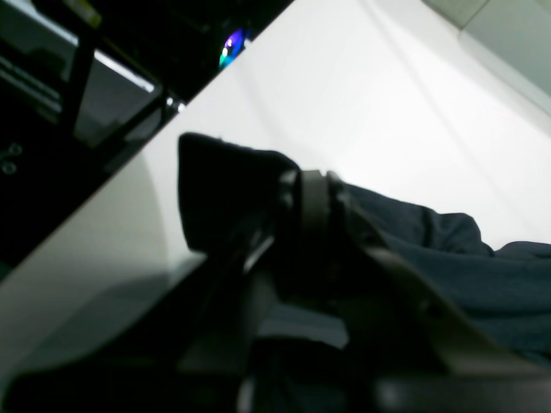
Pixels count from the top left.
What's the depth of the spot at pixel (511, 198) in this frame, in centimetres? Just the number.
42.1

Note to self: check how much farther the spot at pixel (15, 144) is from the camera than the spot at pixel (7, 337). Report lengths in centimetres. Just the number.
44.7

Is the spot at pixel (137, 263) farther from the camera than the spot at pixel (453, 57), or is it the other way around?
spot at pixel (453, 57)

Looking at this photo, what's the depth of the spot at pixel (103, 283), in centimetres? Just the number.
24.4

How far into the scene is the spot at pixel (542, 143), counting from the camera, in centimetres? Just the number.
51.2

